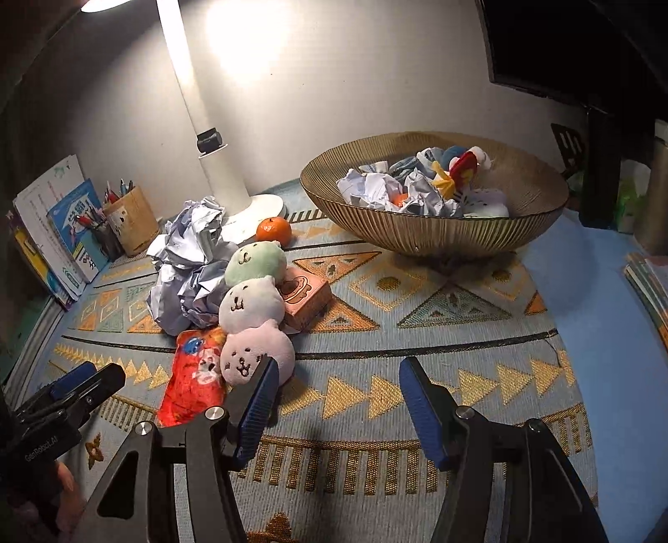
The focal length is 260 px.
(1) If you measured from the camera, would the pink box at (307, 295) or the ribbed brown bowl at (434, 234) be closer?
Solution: Should be the ribbed brown bowl.
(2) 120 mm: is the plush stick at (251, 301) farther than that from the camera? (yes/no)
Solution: yes
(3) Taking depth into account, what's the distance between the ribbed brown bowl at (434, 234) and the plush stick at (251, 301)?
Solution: I'd say 119 mm.
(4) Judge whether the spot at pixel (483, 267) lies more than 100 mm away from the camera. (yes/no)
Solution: yes
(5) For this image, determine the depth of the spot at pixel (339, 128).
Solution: It's about 313 mm away.
